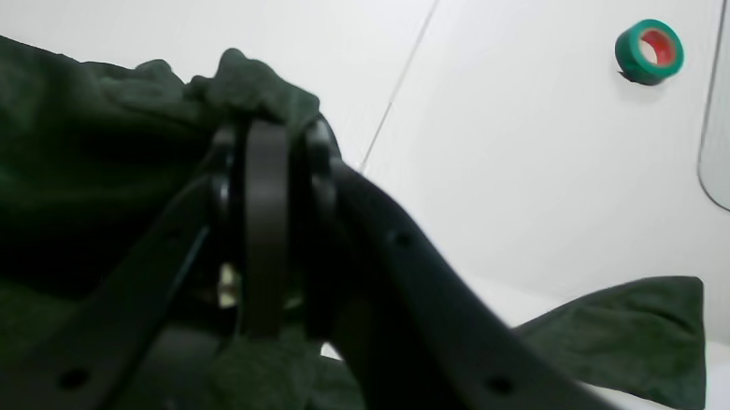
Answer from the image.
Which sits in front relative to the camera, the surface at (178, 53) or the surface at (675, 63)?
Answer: The surface at (178, 53).
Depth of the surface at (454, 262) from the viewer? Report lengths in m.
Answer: 0.390 m.
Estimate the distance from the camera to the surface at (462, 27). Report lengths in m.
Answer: 0.445 m.
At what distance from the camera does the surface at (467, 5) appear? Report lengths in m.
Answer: 0.453 m.
